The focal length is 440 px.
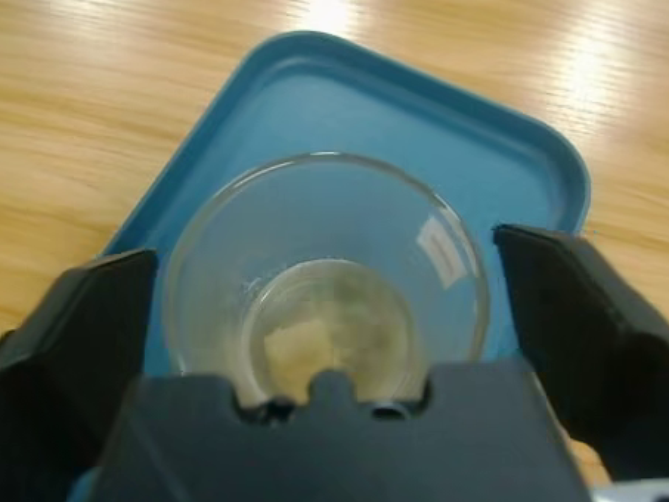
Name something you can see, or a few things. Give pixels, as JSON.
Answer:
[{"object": "coffee", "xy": [325, 328]}]

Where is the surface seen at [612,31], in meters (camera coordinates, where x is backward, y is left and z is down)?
(-0.248, -0.149, -0.117)

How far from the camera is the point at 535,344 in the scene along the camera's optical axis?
10.0 centimetres

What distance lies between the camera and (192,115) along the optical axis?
8.44 inches

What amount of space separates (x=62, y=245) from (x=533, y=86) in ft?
0.774

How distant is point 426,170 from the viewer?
0.676 ft

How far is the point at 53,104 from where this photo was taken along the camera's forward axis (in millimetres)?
213

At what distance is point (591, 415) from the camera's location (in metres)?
0.082

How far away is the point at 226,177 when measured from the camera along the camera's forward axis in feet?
0.661

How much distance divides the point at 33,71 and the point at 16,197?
7.1 cm

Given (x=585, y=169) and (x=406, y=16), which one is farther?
(x=406, y=16)

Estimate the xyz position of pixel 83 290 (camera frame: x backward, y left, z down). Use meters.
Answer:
(-0.084, 0.049, 0.008)

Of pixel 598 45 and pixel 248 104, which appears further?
pixel 598 45

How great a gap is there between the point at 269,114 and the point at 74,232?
10.4cm

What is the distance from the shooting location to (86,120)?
21.0cm

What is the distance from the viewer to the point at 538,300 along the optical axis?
0.100 metres

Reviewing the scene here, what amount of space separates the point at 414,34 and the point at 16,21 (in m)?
0.209

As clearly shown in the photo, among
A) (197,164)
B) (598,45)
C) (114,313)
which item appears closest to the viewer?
(114,313)
